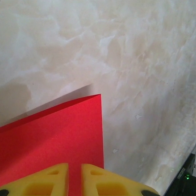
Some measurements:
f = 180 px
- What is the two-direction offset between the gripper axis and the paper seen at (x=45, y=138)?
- I'd say 1.8 centimeters left and 0.8 centimeters up.
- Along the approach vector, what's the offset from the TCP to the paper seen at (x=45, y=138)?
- 2.0 centimeters.
